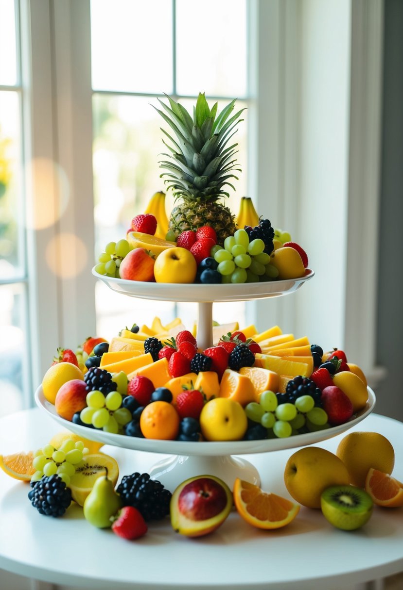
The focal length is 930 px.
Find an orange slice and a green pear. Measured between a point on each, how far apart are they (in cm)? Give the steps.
Orange slice: pixel (262, 506), depth ≈ 109.6 cm
Green pear: pixel (101, 503), depth ≈ 107.3 cm
Offset across the image ≈ 18.8 cm
Depth offset = 109.6 - 107.3 = 2.3 cm
Straight-line distance = sqrt(offset across the image^2 + depth offset^2) = sqrt(18.8^2 + 2.3^2) = 18.9 cm
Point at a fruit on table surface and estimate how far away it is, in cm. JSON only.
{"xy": [200, 505], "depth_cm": 106.2}
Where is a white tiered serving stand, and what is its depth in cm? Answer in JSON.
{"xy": [203, 450], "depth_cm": 104.8}
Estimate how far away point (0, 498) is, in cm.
116.9
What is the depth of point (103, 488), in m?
1.072
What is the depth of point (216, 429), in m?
1.050
